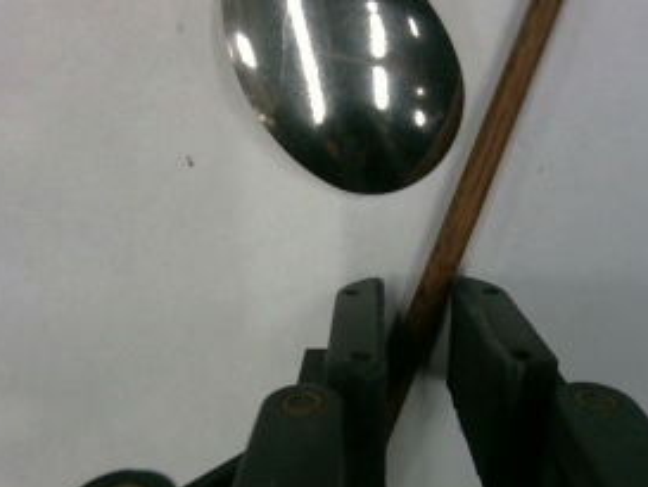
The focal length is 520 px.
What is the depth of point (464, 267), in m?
0.106
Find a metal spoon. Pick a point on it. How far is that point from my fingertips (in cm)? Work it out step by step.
Where the fingertips would meet: at (418, 319), depth ≈ 11.4 cm
Metal spoon: at (345, 65), depth ≈ 9.7 cm
Forward = object depth − fingertip depth = 9.7 − 11.4 = -1.7 cm
Right of the fingertips ≈ -1.5 cm
Down from the fingertips ≈ -4.9 cm
Straight-line distance = √(forward² + right² + down²) = √((-1.7)² + (-1.5)² + (-4.9)²) = 5.4 cm
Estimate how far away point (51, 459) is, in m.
0.117
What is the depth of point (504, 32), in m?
0.097
